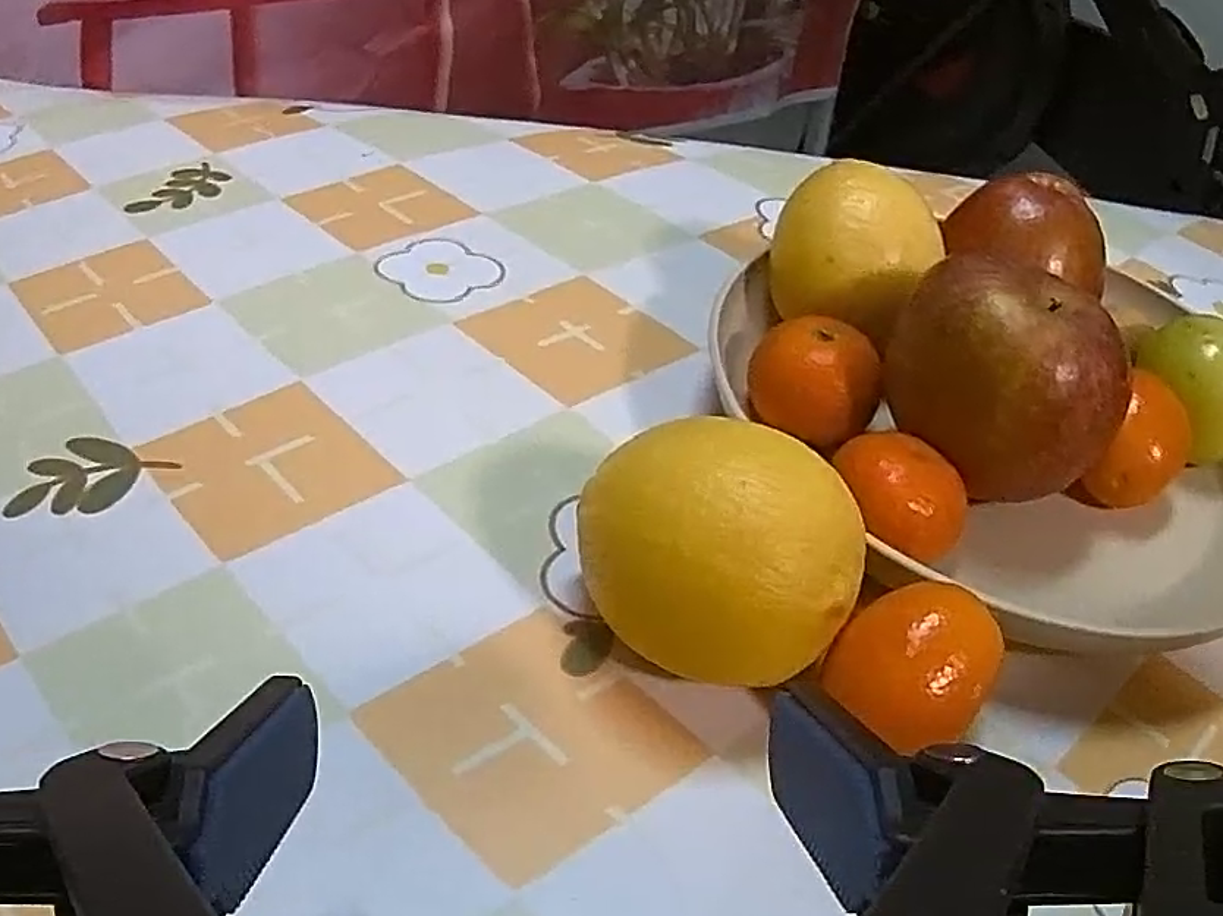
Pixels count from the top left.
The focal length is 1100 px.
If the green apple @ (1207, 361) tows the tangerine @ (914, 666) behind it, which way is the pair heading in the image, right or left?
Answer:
right
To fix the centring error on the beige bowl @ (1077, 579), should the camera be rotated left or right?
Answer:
right
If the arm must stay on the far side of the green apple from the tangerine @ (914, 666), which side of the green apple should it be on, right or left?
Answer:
right
